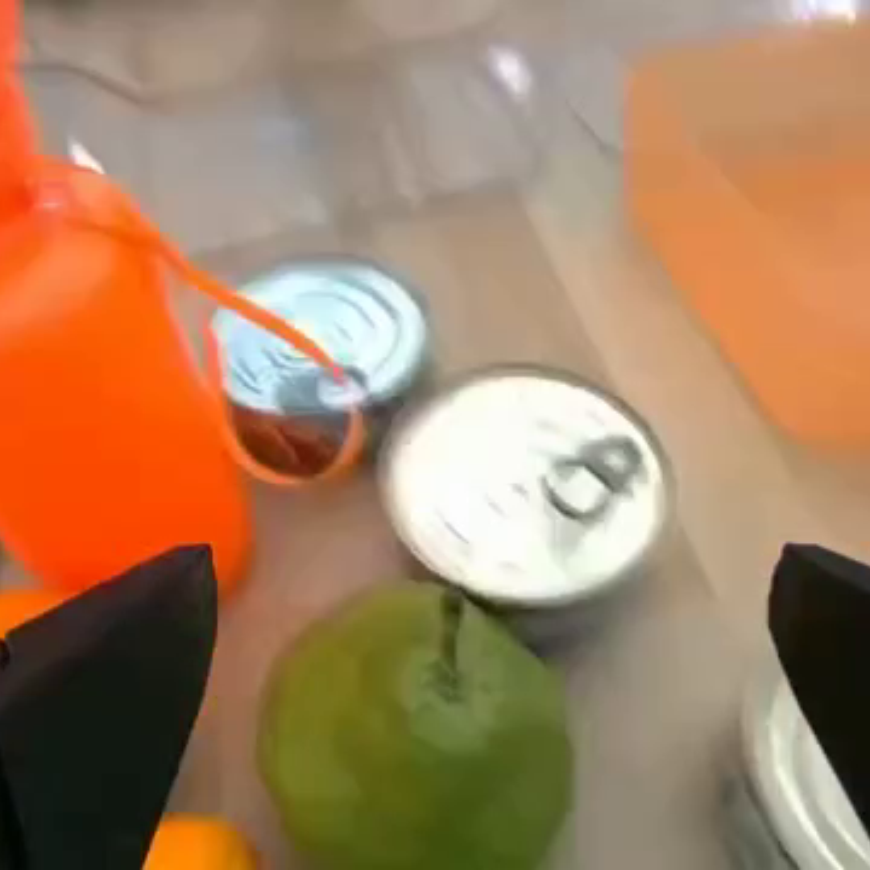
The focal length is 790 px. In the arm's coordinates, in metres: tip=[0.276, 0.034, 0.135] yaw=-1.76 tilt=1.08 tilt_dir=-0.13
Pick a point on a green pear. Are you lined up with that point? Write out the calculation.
Green pear: pixel (416, 723)
Spot straight below the gripper: (504, 760)
Error right in the picture ≈ -0.017 m
Error up in the picture ≈ 0.005 m
Picture right, in the arm's axes = (cos(yaw), sin(yaw)) = (cos(-1.76), sin(-1.76)) = (-0.188, -0.982)
Picture up, in the arm's axes = (-sin(yaw), cos(yaw)) = (0.982, -0.188)
Move = error right · picture right + error up · picture up = -0.017 · (-0.188, -0.982) + 0.005 · (0.982, -0.188) = (0.008, 0.016) m
New position = tip + move = (0.276, 0.034) + (0.008, 0.016) = (0.284, 0.050) m
Length of the move = √(0.008² + 0.016²) = 0.018 m
Lined up (within 0.02 m)? 0.018 < 0.02, so yes
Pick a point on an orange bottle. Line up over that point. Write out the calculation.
Orange bottle: pixel (1, 315)
Spot straight below the gripper: (504, 760)
Error right in the picture ≈ -0.091 m
Error up in the picture ≈ 0.062 m
Picture right, in the arm's axes = (cos(yaw), sin(yaw)) = (cos(-1.76), sin(-1.76)) = (-0.188, -0.982)
Picture up, in the arm's axes = (-sin(yaw), cos(yaw)) = (0.982, -0.188)
Move = error right · picture right + error up · picture up = -0.091 · (-0.188, -0.982) + 0.062 · (0.982, -0.188) = (0.078, 0.078) m
New position = tip + move = (0.276, 0.034) + (0.078, 0.078) = (0.354, 0.112) m
Length of the move = √(0.078² + 0.078²) = 0.110 m
Already lined up (within 0.02 m)? 0.110 ≥ 0.02, so no
